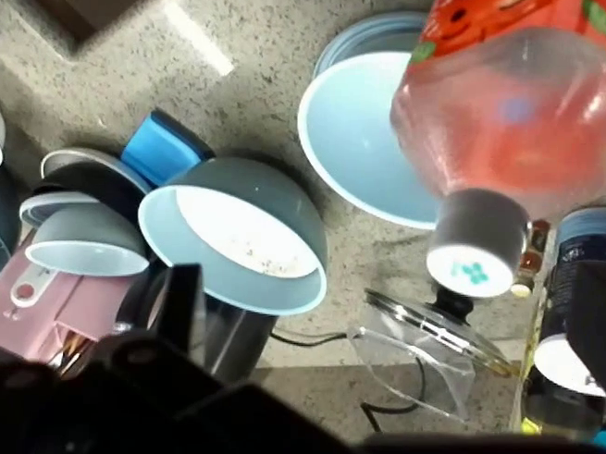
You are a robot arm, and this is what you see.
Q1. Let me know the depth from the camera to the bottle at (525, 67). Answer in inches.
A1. 9.5 inches

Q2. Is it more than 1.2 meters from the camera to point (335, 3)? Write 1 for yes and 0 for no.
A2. 0

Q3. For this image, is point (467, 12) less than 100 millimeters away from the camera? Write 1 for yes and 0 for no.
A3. 0

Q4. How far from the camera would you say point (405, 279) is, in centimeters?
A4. 81.6 centimeters

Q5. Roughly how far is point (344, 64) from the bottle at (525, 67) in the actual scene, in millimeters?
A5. 254 millimeters

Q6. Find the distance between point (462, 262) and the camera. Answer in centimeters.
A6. 23.5 centimeters

